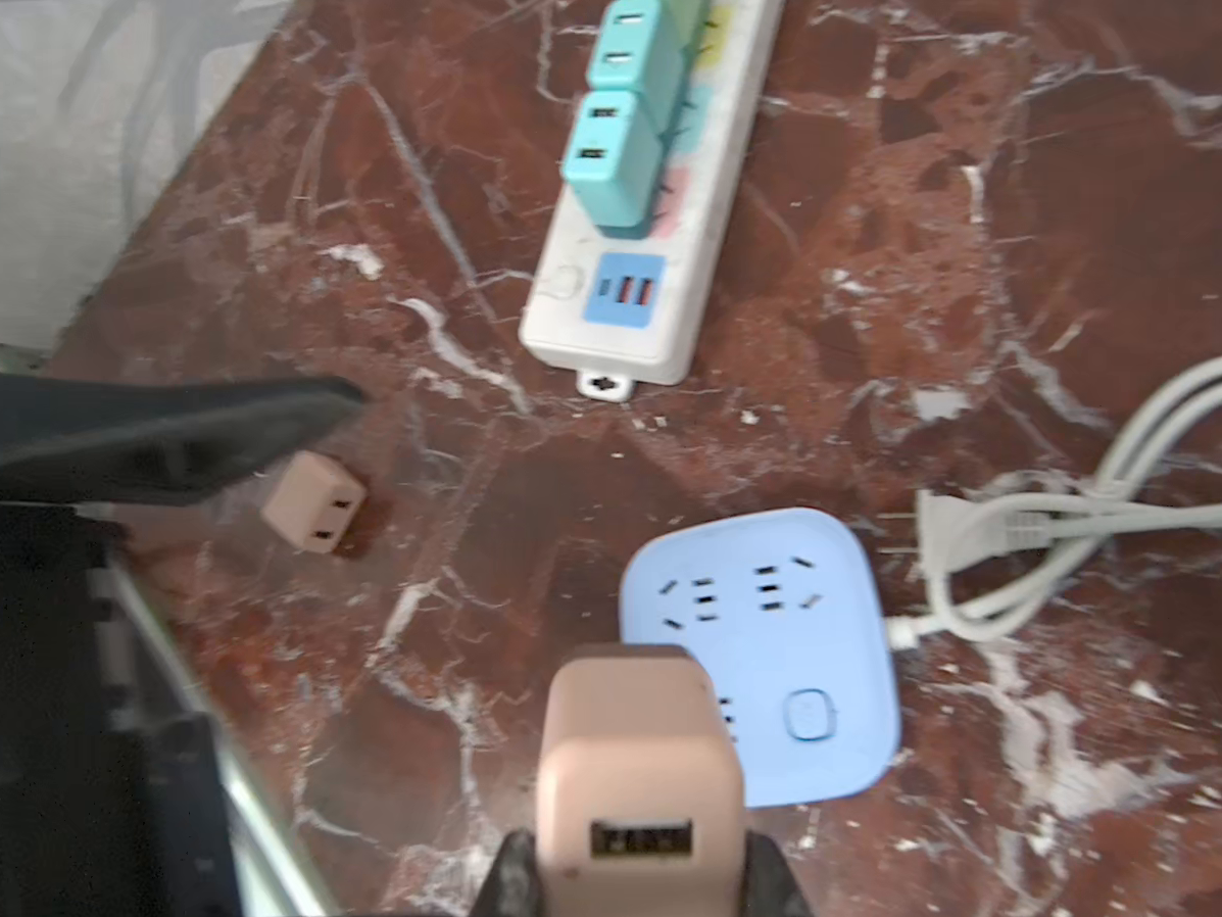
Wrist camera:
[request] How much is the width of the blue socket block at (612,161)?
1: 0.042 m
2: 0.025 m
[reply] 1
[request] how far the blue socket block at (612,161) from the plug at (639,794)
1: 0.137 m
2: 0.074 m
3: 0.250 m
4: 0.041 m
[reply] 3
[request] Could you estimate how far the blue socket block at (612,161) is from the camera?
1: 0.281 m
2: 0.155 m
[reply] 1
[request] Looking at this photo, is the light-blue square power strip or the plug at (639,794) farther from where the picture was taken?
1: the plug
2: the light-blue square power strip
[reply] 2
